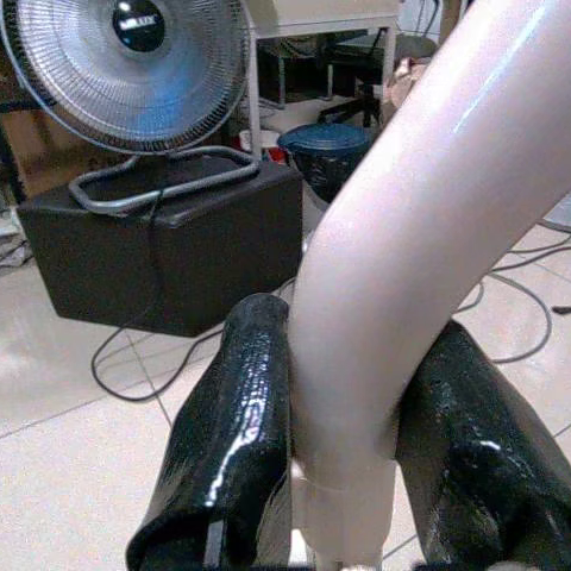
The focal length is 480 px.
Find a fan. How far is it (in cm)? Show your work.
Location: (125, 61)
Opposite edges: (44, 108), (243, 93)
Span in the image = sqrt((243 - 44)^2 + (108 - 93)^2) = 200 px
Physical span: about 35.4 cm
Depth = focal length * physical span / span in the image = 480 * 35.4 / 200 = 85.0 cm
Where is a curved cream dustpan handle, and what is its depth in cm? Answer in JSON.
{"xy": [476, 177], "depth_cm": 5.8}
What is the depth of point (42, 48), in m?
0.792
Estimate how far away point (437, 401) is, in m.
0.064
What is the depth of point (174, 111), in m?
0.899
